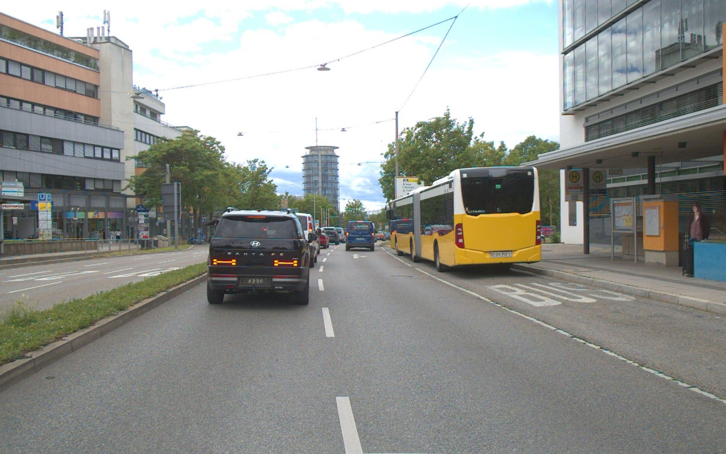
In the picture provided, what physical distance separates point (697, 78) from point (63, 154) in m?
65.7

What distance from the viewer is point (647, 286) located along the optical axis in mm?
12747

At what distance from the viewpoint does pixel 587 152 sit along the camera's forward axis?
758 inches

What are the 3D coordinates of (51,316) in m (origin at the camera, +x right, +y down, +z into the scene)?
(-4.34, 1.19, 8.69)

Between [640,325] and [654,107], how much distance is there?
20021 mm

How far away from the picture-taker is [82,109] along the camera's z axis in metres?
75.9

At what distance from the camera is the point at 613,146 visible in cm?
1798

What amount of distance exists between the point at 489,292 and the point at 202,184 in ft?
218

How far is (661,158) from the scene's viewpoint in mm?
21399

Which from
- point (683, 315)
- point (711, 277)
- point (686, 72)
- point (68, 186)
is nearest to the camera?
point (683, 315)

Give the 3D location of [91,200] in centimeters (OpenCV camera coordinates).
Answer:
(-3205, -300, 7324)

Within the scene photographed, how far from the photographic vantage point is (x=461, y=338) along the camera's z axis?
870cm

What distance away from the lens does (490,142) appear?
49726 mm

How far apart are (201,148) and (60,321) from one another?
65.0m

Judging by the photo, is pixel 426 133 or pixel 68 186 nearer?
pixel 426 133

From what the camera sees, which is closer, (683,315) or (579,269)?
(683,315)

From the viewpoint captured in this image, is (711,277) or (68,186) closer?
(711,277)

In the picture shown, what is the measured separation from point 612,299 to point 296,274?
20.7 ft

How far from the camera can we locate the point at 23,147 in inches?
2535

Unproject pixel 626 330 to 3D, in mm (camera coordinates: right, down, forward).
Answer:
(3839, 1434, 9025)

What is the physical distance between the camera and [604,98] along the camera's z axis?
30.5 meters

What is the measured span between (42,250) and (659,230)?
41502 millimetres

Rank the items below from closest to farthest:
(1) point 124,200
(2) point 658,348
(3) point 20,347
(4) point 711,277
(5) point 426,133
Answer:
(3) point 20,347
(2) point 658,348
(4) point 711,277
(5) point 426,133
(1) point 124,200
